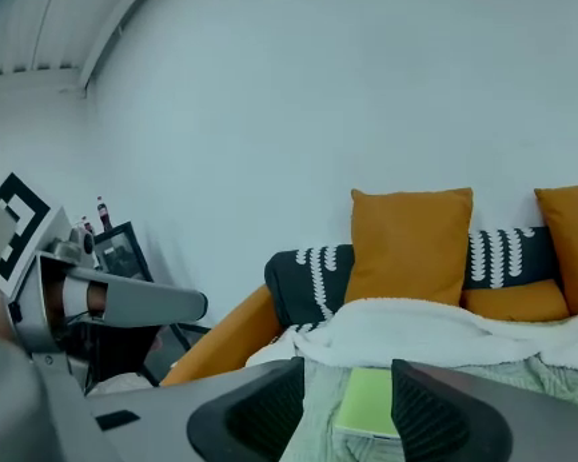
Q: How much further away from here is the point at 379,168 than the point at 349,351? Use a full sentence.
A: The camera's distance to the point at 379,168 is greater than its distance to the point at 349,351 by 16.8 centimetres.
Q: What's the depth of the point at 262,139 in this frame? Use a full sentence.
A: The point at 262,139 lies at roughly 82.5 centimetres from the camera.
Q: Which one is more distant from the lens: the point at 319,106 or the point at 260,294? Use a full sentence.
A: Out of the point at 319,106 and the point at 260,294, the one further from the camera is the point at 260,294.
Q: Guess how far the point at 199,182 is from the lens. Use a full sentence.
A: The camera sees the point at 199,182 at a depth of 107.6 centimetres.
